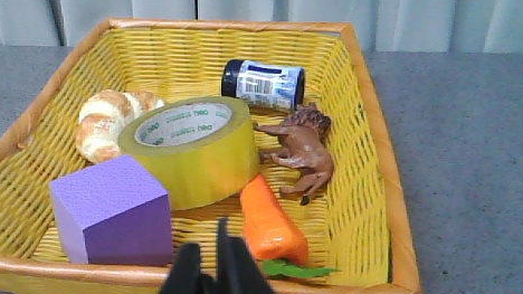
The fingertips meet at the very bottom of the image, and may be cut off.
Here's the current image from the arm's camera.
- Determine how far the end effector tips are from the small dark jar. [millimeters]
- 434 mm.
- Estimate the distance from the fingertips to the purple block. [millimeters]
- 231 mm.
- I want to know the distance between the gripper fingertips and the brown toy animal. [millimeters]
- 354 mm.
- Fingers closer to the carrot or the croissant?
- The carrot.
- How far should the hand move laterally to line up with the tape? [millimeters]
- 14 mm to the left.
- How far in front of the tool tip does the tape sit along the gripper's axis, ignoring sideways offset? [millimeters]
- 270 mm.
